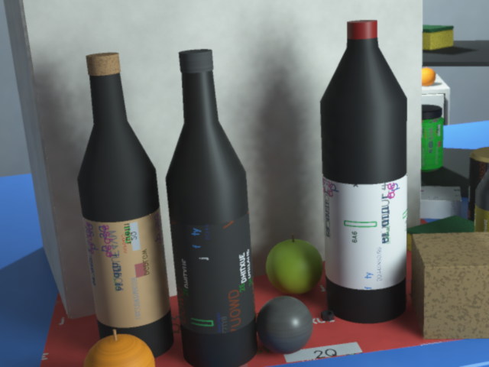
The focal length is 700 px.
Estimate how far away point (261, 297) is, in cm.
81.7
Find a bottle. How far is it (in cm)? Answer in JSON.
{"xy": [210, 228], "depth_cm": 62.9}
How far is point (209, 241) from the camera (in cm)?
63.3
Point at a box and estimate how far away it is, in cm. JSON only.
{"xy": [440, 202], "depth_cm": 101.1}
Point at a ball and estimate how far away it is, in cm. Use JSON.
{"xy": [284, 325], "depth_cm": 66.4}
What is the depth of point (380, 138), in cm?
68.2
